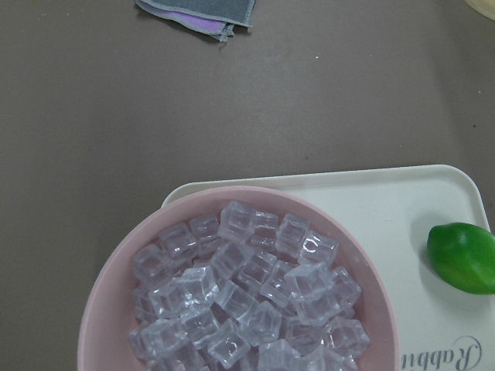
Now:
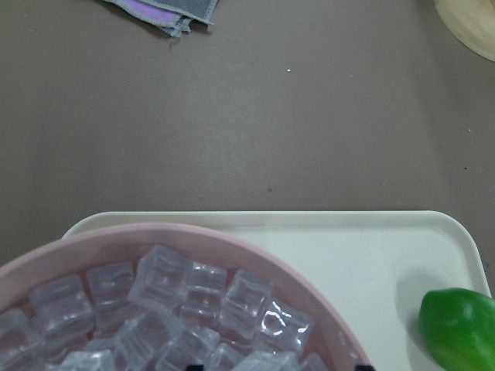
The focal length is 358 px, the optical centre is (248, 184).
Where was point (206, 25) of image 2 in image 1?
[246, 28]
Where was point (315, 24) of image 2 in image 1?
[337, 12]
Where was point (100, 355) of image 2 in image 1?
[205, 268]
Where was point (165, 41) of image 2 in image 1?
[216, 45]
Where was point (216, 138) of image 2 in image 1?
[262, 121]
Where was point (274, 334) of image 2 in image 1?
[311, 252]
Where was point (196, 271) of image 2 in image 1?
[258, 216]
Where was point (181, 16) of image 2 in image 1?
[226, 23]
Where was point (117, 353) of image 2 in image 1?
[213, 268]
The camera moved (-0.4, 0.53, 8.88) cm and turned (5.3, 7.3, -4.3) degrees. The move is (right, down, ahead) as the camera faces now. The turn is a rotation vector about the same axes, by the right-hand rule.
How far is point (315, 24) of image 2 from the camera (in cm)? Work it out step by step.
In image 1: (337, 12)
Lens distortion: small
Corrected for the turn = (337, 12) rotated by (-5.3, -7.3, 4.3) degrees = (298, 60)
Shift in y = 60 - 24 = 36 px
Pixels from centre = 60 - 184 = -124 px
Depth = (focal length · move down - pixels from centre · move ahead) / shift = (358 · 0.53 - (-124) · 8.88) / 36 = (189.74 - (-1101.12)) / 36 = 1290.86 / 36 = 35.9 cm
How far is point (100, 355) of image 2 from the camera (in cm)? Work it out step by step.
In image 1: (205, 268)
Lens distortion: small
Corrected for the turn = (205, 268) rotated by (-5.3, -7.3, 4.3) degrees = (148, 301)
Shift in y = 301 - 355 = -54 px
Pixels from centre = 301 - 184 = 117 px
Depth = (focal length · move down - pixels from centre · move ahead) / shift = (358 · 0.53 - 117 · 8.88) / (-54) = (189.74 - 1038.96) / (-54) = -849.22 / (-54) = 15.7 cm
